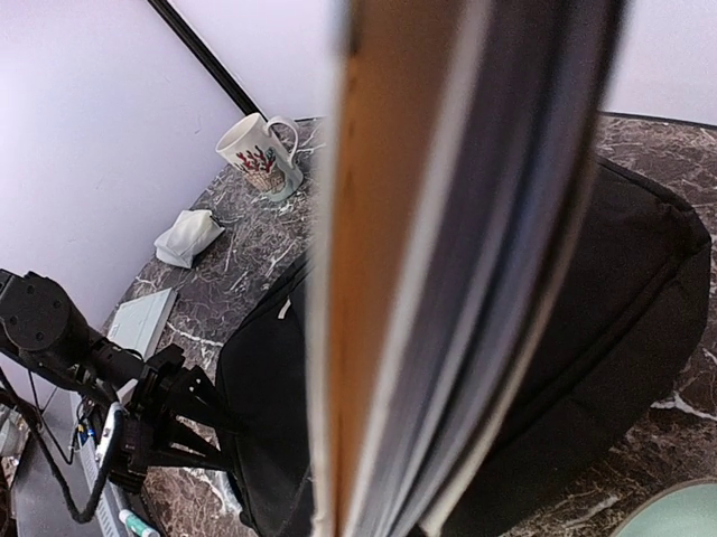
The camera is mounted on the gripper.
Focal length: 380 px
[INFO] the spot at pixel (46, 246) z-depth (mm): 717
[INFO] the spot at pixel (36, 181) depth (mm): 666
[INFO] sensor-to-spot at pixel (229, 86) distance (mm): 916
